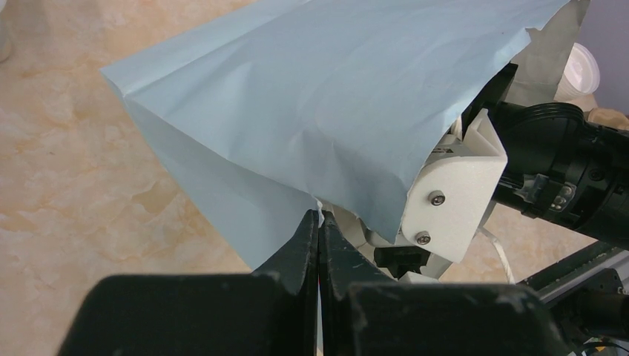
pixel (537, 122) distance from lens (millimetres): 161
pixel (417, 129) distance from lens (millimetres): 108
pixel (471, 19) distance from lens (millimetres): 141
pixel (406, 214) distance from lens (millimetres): 117
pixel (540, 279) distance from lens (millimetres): 481
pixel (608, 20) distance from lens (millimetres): 619
